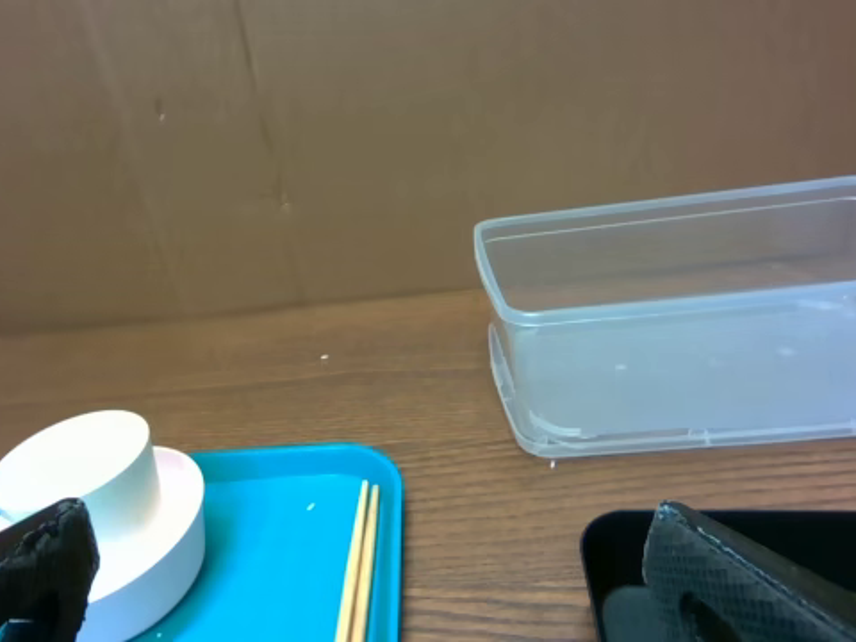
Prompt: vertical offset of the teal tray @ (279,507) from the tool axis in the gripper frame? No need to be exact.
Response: Down by 19 centimetres.

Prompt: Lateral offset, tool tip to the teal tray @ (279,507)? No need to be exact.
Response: Left by 6 centimetres.

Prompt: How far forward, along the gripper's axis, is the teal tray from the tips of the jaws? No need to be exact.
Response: 21 centimetres.

